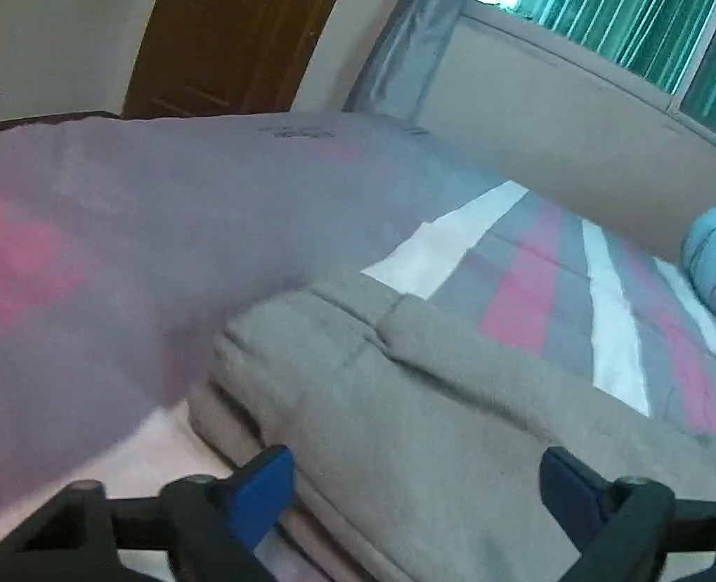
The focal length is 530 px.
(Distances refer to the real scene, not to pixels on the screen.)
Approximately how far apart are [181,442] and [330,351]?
77 millimetres

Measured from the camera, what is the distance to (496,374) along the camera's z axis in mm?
256

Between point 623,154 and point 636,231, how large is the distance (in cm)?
26.0

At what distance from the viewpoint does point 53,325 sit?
206mm

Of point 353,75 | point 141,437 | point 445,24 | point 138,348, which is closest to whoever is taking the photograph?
point 141,437

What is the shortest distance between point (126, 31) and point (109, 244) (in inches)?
77.98

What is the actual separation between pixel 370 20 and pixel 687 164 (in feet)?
3.79

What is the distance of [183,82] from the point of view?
1.82 metres

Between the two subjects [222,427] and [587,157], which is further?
[587,157]

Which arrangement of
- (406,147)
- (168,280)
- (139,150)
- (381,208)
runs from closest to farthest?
(168,280), (139,150), (381,208), (406,147)

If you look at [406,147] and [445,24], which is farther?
[445,24]

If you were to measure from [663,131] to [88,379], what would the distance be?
5.778 feet

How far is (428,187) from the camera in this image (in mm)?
718

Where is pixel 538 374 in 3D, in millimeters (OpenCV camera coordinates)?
(99, 46, 272)

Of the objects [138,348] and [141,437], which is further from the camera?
[138,348]

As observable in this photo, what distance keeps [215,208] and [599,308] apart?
404 mm

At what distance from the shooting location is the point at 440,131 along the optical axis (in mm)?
1640

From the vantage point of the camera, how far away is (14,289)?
0.699 feet

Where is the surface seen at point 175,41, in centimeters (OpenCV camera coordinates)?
(-72.9, -96.7, 177.8)

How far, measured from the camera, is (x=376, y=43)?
149.3cm

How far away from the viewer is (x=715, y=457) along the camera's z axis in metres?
0.28

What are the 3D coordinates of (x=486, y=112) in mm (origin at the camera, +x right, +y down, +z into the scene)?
(401, -583, 1580)

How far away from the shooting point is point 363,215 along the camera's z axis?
494 millimetres
